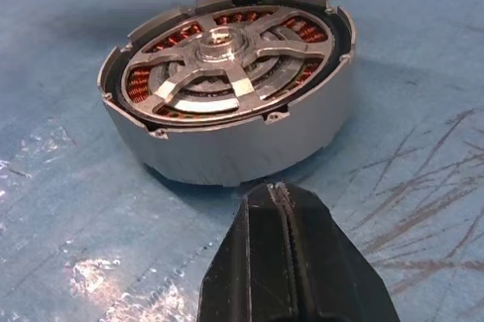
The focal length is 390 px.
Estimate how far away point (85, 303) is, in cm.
12.2
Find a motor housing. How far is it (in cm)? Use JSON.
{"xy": [235, 137], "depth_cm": 12.3}
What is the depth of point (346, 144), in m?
0.149
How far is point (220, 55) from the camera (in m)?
0.150
